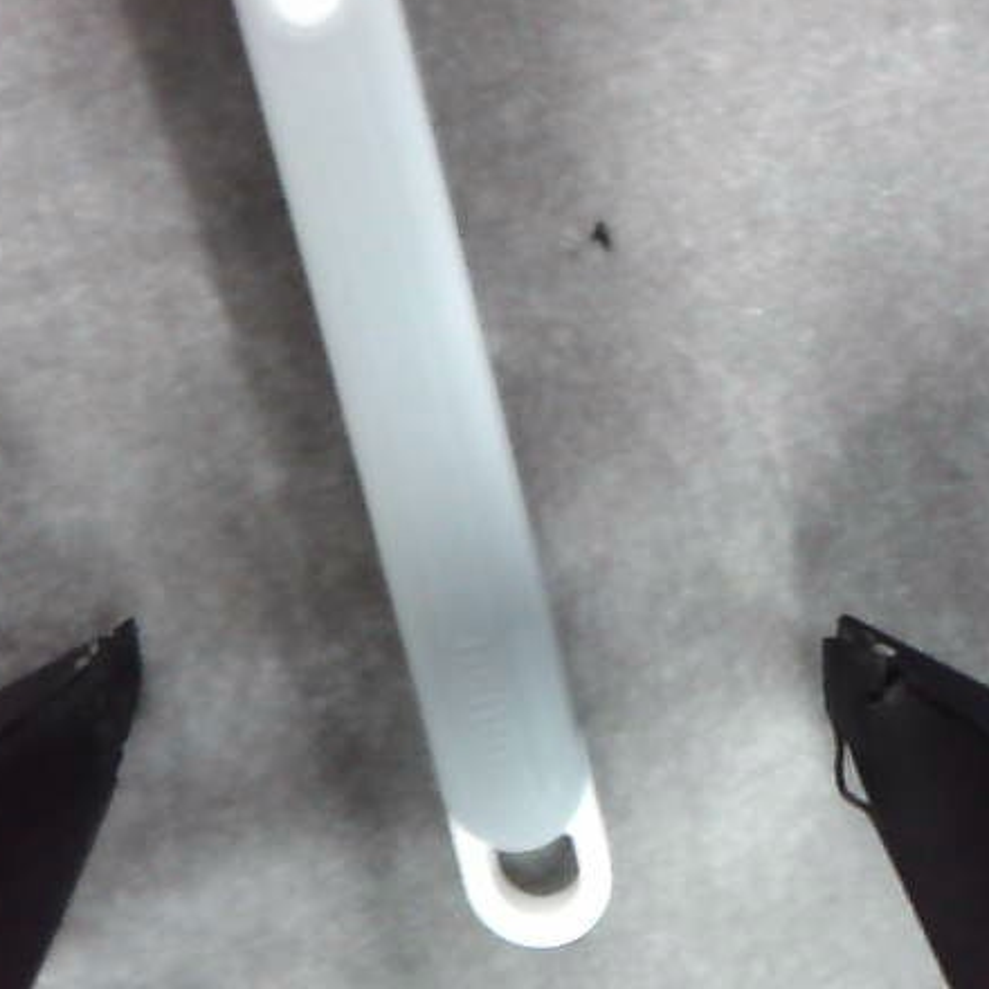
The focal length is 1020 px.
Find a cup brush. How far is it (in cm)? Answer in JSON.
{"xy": [405, 428], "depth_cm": 12.2}
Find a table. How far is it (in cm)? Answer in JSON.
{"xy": [830, 360], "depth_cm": 14.1}
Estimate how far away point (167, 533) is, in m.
0.136
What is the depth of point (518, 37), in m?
0.142
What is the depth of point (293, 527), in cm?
13.7
